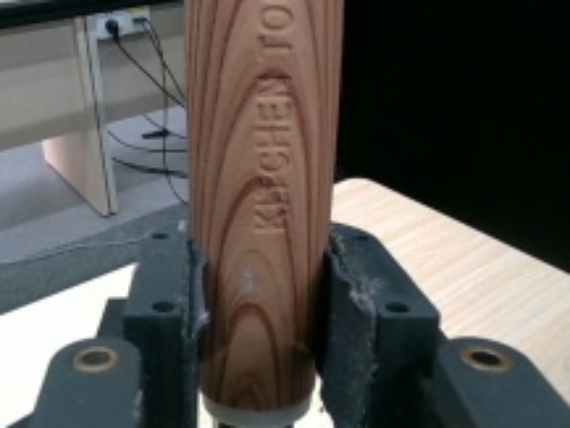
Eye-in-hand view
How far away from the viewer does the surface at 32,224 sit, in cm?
Depth: 217.8 cm.
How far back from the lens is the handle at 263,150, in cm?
Estimated at 9.2 cm.
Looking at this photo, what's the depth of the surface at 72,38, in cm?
Maybe 183.7 cm.
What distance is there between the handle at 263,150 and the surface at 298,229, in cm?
Roughly 1.4 cm.
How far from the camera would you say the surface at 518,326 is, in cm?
About 55.3 cm from the camera.
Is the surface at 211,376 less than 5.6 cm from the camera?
No
